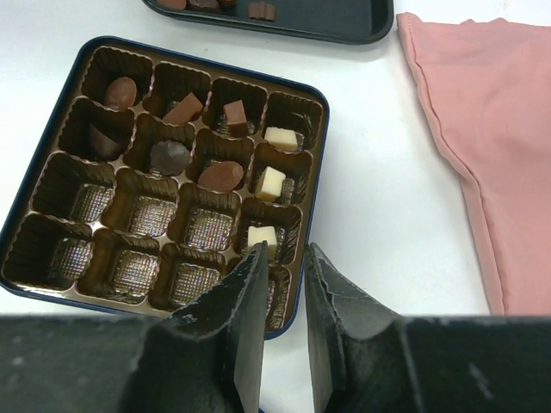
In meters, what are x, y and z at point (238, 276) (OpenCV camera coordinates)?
(-0.010, 0.020, 0.104)

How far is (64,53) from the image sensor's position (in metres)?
0.323

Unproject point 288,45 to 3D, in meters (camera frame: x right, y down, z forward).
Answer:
(0.013, -0.155, 0.356)

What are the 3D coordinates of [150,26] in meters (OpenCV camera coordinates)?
(-0.114, -0.164, 0.342)

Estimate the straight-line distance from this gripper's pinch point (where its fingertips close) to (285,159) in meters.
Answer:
0.141

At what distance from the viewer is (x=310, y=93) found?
279 millimetres

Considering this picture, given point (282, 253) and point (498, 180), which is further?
point (498, 180)

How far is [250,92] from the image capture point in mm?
283

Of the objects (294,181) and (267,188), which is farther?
(294,181)

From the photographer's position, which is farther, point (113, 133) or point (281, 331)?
point (113, 133)

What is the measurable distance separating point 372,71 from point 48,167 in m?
0.288

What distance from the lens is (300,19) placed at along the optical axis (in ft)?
1.201

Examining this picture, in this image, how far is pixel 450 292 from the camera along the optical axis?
0.307 m

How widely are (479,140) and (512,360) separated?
13.81 inches

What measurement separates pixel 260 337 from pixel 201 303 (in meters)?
0.029

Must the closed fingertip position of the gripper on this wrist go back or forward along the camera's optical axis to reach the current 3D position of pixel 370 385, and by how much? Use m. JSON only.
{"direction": "back", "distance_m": 0.103}

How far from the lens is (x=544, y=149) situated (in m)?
0.322

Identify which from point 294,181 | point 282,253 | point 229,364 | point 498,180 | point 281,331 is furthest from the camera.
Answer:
point 498,180

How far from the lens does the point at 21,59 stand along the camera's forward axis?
31.7 cm

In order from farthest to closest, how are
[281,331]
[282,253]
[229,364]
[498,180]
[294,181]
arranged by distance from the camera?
1. [498,180]
2. [294,181]
3. [282,253]
4. [281,331]
5. [229,364]

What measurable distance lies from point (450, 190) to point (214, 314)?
12.26 inches

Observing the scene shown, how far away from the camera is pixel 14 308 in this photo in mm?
263

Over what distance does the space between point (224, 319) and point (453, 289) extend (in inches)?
11.29

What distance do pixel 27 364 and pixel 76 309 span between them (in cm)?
27.2

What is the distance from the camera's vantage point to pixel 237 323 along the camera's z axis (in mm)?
71

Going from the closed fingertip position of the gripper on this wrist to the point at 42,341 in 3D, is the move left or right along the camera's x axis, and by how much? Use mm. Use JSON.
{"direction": "left", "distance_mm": 25}

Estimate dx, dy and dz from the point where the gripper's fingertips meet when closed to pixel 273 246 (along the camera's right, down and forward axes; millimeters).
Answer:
(-5, 10, 110)
